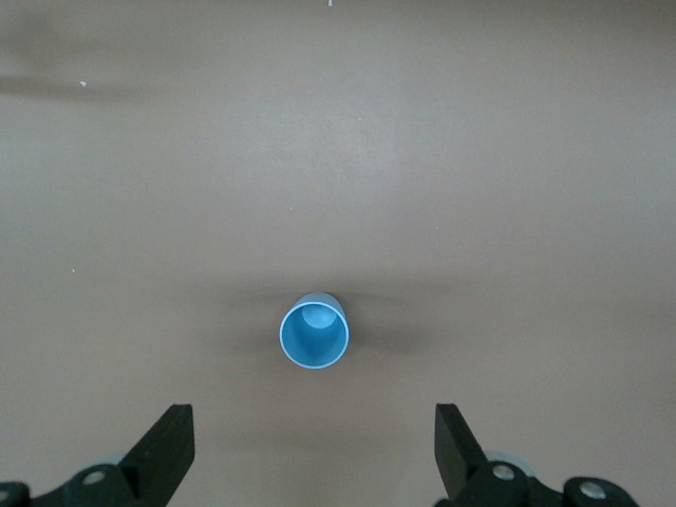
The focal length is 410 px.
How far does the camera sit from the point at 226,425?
0.588m

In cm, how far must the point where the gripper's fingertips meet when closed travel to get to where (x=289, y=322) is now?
35.8

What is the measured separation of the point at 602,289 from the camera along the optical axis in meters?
0.556

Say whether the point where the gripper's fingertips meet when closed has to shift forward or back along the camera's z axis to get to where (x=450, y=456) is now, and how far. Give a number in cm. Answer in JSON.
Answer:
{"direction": "back", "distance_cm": 3.7}

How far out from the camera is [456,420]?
133mm

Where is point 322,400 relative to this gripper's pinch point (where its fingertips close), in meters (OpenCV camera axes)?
(-0.016, 0.141, 0.418)

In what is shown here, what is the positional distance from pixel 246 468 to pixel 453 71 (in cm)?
61.8

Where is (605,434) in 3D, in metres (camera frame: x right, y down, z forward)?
(0.385, 0.257, 0.591)

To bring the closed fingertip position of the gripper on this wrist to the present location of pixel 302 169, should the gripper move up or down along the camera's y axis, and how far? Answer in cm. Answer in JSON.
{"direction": "up", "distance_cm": 17.7}

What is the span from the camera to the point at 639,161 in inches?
20.74

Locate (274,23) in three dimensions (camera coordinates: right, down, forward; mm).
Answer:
(-83, -288, 499)

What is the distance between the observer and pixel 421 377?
577mm

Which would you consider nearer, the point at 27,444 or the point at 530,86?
the point at 530,86

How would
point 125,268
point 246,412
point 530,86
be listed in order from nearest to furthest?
point 530,86 < point 125,268 < point 246,412

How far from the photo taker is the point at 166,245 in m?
0.545

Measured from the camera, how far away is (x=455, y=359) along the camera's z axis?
22.52 inches

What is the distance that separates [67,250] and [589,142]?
70.4 cm

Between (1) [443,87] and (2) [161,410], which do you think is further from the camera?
(2) [161,410]

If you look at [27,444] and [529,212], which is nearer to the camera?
[529,212]

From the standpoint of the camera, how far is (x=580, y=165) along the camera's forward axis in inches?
20.78

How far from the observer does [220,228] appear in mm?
542

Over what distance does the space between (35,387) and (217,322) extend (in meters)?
0.281

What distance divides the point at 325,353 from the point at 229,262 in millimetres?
178

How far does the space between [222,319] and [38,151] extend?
32.1cm

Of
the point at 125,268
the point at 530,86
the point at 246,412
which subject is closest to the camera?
the point at 530,86

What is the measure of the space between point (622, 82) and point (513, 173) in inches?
6.75

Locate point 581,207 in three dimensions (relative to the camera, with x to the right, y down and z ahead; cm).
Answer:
(31.7, -6.7, 53.7)
